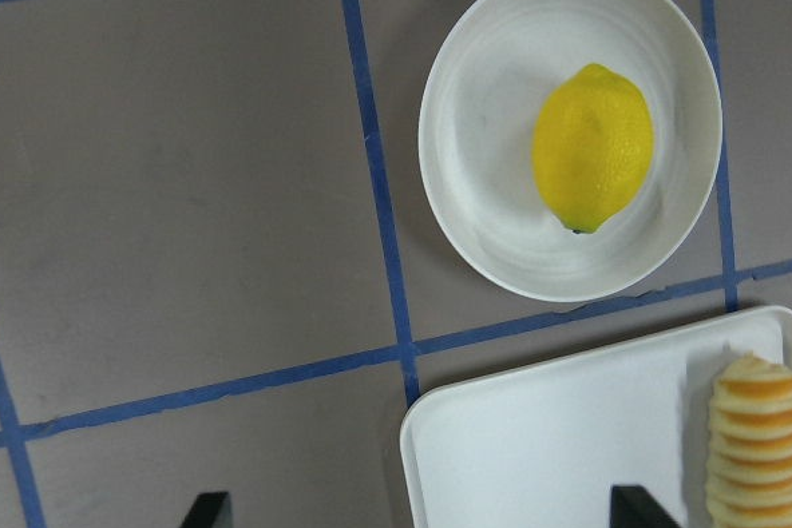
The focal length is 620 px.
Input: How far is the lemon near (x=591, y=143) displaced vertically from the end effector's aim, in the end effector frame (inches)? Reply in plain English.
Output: Shift 4.3 inches up to line up.
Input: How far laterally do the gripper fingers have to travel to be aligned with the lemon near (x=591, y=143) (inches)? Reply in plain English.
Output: Probably 4.2 inches right.
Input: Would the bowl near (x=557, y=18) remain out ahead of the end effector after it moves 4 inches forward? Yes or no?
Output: yes
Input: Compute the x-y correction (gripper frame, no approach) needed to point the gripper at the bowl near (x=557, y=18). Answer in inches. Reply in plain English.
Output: It's 4.0 inches right and 7.5 inches up in the gripper's frame.
